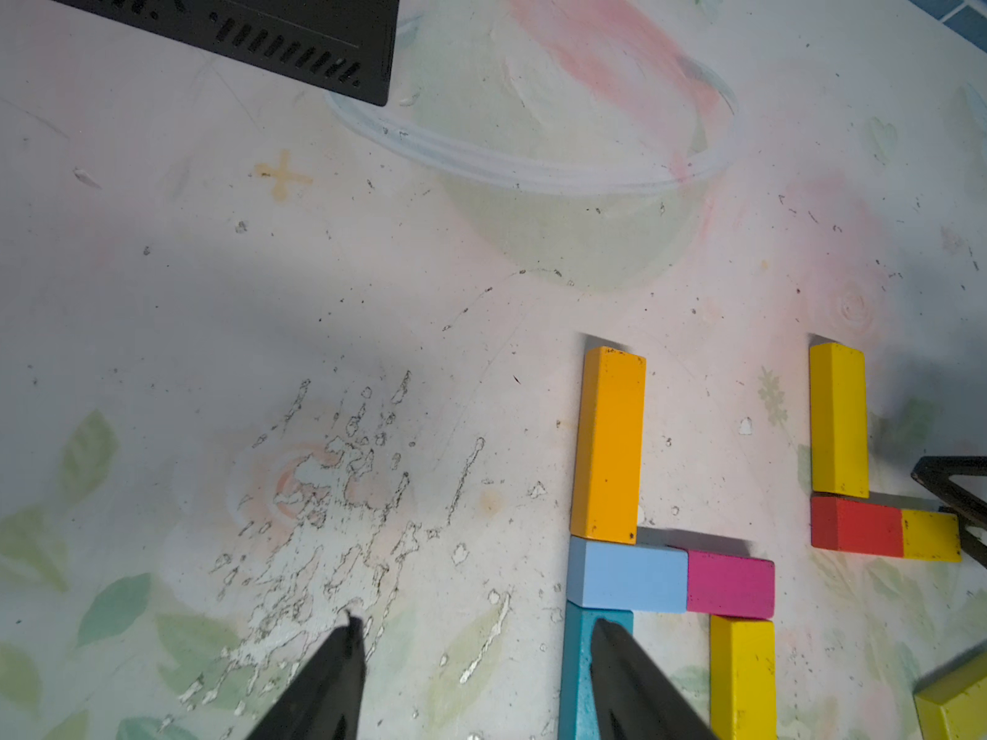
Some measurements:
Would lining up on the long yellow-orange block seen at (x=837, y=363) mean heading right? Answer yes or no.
yes
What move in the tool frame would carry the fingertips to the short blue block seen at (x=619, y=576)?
right by 7 centimetres; down by 8 centimetres; forward by 8 centimetres
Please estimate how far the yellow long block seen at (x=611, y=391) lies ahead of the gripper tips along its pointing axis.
roughly 12 centimetres
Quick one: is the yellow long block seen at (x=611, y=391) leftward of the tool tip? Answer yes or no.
no
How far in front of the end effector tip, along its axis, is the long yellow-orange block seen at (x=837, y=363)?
roughly 18 centimetres
